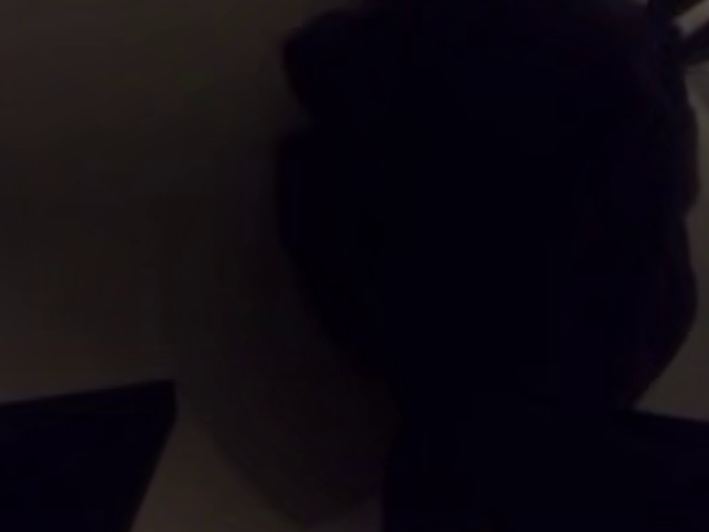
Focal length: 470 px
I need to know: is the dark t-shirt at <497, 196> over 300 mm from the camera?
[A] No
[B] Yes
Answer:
A
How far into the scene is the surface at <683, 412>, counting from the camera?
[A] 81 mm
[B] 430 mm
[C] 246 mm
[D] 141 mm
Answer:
C
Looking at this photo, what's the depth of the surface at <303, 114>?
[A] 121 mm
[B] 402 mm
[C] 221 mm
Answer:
C
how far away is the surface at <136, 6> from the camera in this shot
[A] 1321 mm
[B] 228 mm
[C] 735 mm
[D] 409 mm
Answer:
B
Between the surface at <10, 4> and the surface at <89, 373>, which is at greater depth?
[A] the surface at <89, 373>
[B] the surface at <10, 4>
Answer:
B
